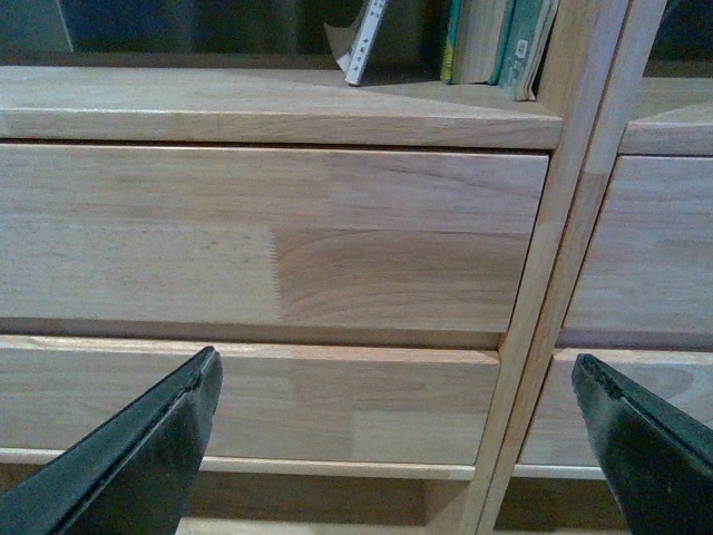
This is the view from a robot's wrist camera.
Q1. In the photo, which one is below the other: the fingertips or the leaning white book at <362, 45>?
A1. In the photo, the fingertips are below the leaning white book at <362, 45>.

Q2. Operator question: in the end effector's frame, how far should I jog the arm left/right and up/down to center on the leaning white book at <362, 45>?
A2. It's 0.4 cm to the left and 5.3 cm up in the gripper's frame.

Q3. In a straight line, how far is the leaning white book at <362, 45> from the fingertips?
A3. Around 28.7 cm, I'd say.

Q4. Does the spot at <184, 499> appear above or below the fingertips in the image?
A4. In the image, the spot at <184, 499> is below the fingertips.

